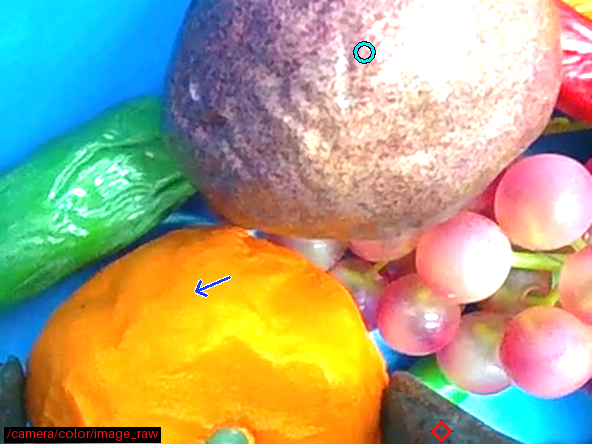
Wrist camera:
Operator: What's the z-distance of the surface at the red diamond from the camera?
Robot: About 4.3 in.
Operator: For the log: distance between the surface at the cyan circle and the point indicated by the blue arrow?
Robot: About 2.0 in.
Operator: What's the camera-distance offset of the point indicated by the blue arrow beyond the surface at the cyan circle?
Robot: About 1.1 in.
